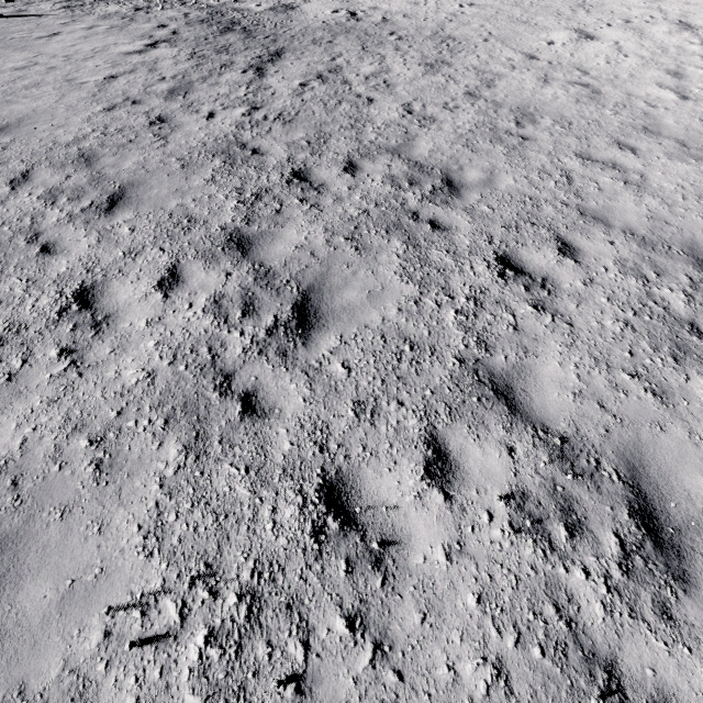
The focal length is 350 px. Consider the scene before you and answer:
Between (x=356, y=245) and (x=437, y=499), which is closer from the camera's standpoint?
(x=437, y=499)

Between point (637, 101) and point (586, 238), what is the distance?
21.6 feet

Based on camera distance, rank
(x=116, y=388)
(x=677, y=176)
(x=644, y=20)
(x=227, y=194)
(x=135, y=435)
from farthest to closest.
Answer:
1. (x=644, y=20)
2. (x=677, y=176)
3. (x=227, y=194)
4. (x=116, y=388)
5. (x=135, y=435)

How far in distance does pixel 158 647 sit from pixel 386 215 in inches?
232

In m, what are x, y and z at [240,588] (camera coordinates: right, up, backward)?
(-0.89, -1.89, -2.81)

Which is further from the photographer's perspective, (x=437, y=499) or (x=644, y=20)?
(x=644, y=20)

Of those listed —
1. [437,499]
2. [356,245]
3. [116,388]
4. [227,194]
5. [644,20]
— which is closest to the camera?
[437,499]

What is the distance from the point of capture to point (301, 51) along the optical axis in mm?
12195

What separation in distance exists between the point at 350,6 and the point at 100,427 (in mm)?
23272

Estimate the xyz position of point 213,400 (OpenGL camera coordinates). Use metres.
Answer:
(-1.47, -0.52, -3.75)

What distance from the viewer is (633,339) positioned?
4.38m

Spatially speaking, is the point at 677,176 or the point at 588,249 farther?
the point at 677,176

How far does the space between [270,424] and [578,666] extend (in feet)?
10.3

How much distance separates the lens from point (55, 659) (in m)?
2.52

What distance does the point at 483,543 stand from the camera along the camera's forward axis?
3053 mm

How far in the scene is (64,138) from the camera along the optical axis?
23.4 feet

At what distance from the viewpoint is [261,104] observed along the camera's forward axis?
28.8 ft

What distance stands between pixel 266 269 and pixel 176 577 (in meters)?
3.66

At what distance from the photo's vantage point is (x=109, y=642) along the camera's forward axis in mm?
2596

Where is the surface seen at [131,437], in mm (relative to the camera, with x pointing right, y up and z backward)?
(-2172, -850, -3467)

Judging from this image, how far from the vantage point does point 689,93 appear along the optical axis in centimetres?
888

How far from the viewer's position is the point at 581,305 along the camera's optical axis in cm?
470

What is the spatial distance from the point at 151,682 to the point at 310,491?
166 centimetres
